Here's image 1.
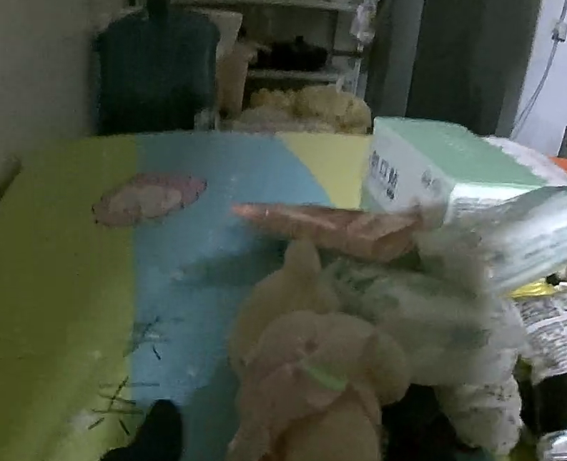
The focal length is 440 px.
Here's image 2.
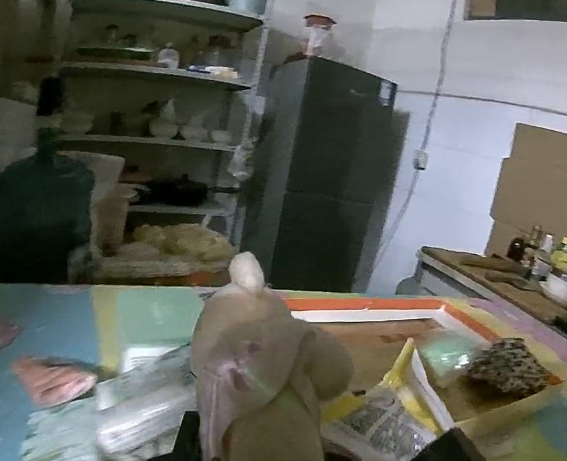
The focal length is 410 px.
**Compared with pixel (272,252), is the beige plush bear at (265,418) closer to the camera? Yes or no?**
Yes

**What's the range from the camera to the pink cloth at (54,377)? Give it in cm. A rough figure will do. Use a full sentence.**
Relative to the camera, the pink cloth at (54,377) sits at a depth of 23 cm.

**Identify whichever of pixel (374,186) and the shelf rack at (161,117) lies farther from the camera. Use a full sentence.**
Of the two, pixel (374,186) and the shelf rack at (161,117), the farther is pixel (374,186).

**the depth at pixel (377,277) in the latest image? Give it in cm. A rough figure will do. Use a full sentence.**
The scene depth at pixel (377,277) in the latest image is 248 cm.

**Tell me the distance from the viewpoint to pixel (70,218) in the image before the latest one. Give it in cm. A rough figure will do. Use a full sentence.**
Pixel (70,218) in the image before the latest one has a depth from the camera of 26 cm.

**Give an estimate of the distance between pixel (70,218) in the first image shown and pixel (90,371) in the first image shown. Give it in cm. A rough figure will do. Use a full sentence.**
The distance separating pixel (70,218) in the first image shown and pixel (90,371) in the first image shown is roughly 14 cm.

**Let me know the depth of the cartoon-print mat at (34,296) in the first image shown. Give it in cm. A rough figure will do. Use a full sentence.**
The camera sees the cartoon-print mat at (34,296) in the first image shown at a depth of 19 cm.

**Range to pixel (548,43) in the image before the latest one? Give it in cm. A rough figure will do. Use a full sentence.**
The range from the camera to pixel (548,43) in the image before the latest one is 179 cm.

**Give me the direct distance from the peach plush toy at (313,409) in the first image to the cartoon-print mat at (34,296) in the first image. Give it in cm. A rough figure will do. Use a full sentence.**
The cartoon-print mat at (34,296) in the first image lies at a distance from the peach plush toy at (313,409) in the first image of about 17 cm.

